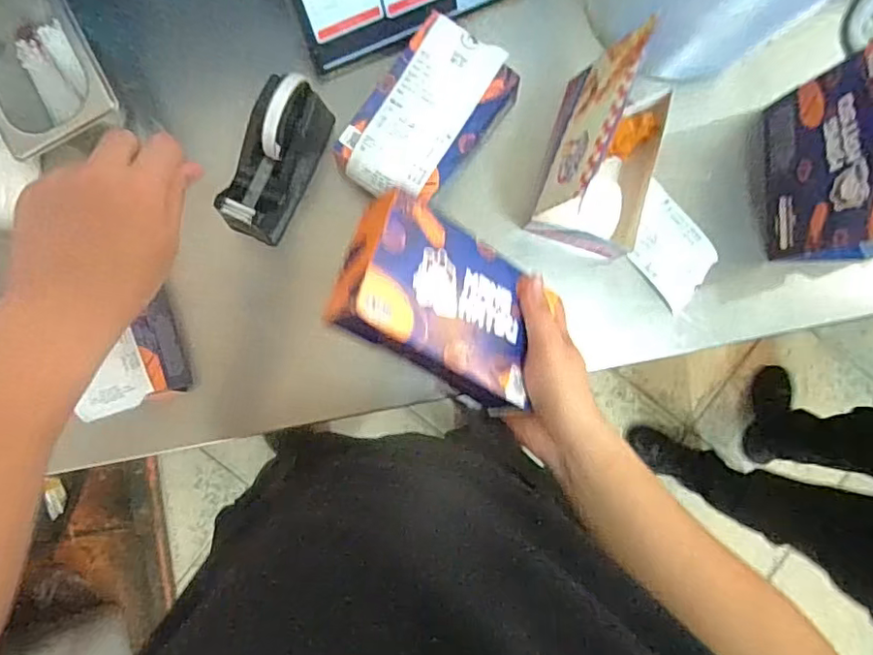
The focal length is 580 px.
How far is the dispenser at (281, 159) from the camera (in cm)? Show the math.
Endpoints: (309, 79), (240, 234)
True size ≈ 17.2 cm
Size in the image = √((309 − 240)² + (234 − 79)²) = 170 px
Distance = focal length × true size ÷ size in the image = 580 × 17.2 ÷ 170 = 58.7 cm
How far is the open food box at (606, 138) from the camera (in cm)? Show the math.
Endpoints: (651, 18), (583, 251)
True size ≈ 23.8 cm
Size in the image = √((651 − 583)² + (251 − 18)²) = 243 px
Distance = focal length × true size ÷ size in the image = 580 × 23.8 ÷ 243 = 56.8 cm
